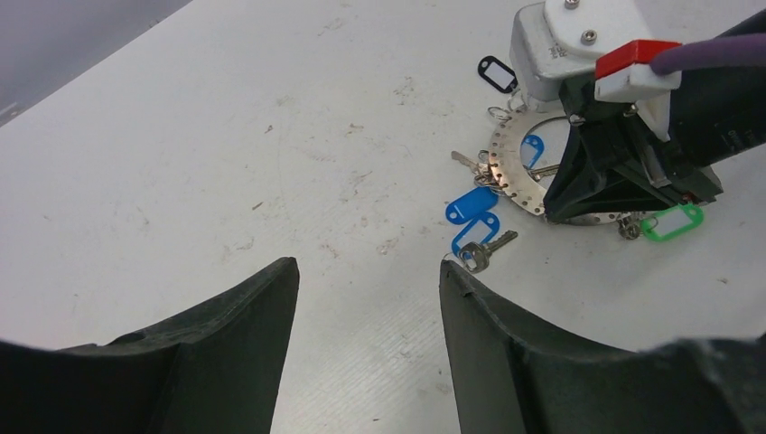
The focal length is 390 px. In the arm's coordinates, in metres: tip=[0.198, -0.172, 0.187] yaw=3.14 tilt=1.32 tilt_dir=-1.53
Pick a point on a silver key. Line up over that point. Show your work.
Silver key: pixel (474, 253)
Going straight down, the gripper lands at: (416, 336)
Gap right in the image ≈ 0.050 m
Gap up in the image ≈ 0.065 m
Image right, in the arm's axes = (cos(yaw), sin(yaw)) = (cos(3.14), sin(3.14)) = (-1.000, 0.002)
Image up, in the arm's axes = (-sin(yaw), cos(yaw)) = (-0.002, -1.000)
Move = gap right × image right + gap up × image up = 0.050 × (-1.000, 0.002) + 0.065 × (-0.002, -1.000) = (-0.050, -0.065) m
Target = tip + move = (0.198, -0.172) + (-0.050, -0.065) = (0.148, -0.237) m
Length of the move = √((-0.050)² + (-0.065)²) = 0.082 m
Lined up before moving (within 0.02 m)? 0.082 ≥ 0.02, so no
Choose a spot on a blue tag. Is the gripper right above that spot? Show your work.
Blue tag: pixel (477, 201)
Going straight down, the gripper lands at: (416, 336)
Gap right in the image ≈ 0.057 m
Gap up in the image ≈ 0.113 m
Image right, in the arm's axes = (cos(yaw), sin(yaw)) = (cos(3.14), sin(3.14)) = (-1.000, 0.002)
Image up, in the arm's axes = (-sin(yaw), cos(yaw)) = (-0.002, -1.000)
Move = gap right × image right + gap up × image up = 0.057 × (-1.000, 0.002) + 0.113 × (-0.002, -1.000) = (-0.057, -0.113) m
Target = tip + move = (0.198, -0.172) + (-0.057, -0.113) = (0.141, -0.285) m
Length of the move = √((-0.057)² + (-0.113)²) = 0.127 m
Lined up (within 0.02 m)? 0.127 ≥ 0.02, so no
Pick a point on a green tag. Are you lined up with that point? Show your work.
Green tag: pixel (671, 221)
Going straight down, the gripper lands at: (416, 336)
Gap right in the image ≈ 0.204 m
Gap up in the image ≈ 0.081 m
Image right, in the arm's axes = (cos(yaw), sin(yaw)) = (cos(3.14), sin(3.14)) = (-1.000, 0.002)
Image up, in the arm's axes = (-sin(yaw), cos(yaw)) = (-0.002, -1.000)
Move = gap right × image right + gap up × image up = 0.204 × (-1.000, 0.002) + 0.081 × (-0.002, -1.000) = (-0.204, -0.081) m
Target = tip + move = (0.198, -0.172) + (-0.204, -0.081) = (-0.006, -0.253) m
Length of the move = √((-0.204)² + (-0.081)²) = 0.219 m
Lined up (within 0.02 m)? 0.219 ≥ 0.02, so no
